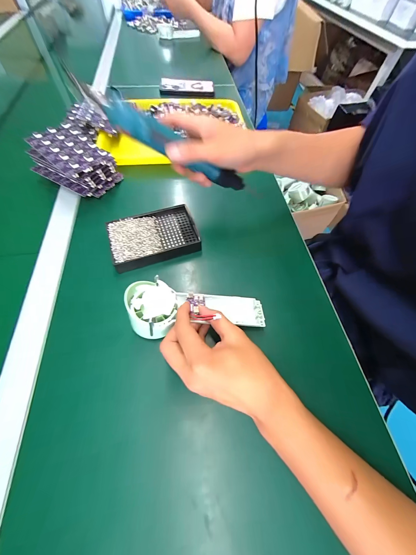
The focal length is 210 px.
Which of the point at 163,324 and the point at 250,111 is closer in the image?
the point at 163,324

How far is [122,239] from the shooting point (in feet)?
1.04

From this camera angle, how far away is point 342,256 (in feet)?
1.20

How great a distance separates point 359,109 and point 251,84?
24.40 inches

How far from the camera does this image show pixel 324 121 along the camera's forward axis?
1220mm

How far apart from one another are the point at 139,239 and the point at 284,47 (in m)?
1.06

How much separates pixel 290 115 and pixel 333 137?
6.124ft

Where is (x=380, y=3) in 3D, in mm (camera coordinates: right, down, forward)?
(780, -1242, 931)

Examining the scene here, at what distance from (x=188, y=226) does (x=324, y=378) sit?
29.8 cm

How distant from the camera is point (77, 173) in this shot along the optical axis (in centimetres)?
33.1

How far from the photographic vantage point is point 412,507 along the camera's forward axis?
0.17 metres

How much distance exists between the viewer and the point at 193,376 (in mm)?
195

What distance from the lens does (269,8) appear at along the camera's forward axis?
885 mm

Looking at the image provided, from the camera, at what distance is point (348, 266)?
0.35 metres

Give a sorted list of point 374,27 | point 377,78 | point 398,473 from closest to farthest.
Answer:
point 398,473, point 374,27, point 377,78

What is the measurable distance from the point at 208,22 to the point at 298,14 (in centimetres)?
72.1

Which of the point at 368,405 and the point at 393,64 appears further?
the point at 393,64

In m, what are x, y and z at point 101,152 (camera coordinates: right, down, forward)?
(-0.179, -0.211, 0.347)

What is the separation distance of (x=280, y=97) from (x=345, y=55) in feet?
2.18

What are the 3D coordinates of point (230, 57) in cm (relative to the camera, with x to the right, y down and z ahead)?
(8.6, -84.2, 78.7)

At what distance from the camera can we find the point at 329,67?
174.7cm

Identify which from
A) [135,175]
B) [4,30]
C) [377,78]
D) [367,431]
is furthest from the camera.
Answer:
[377,78]
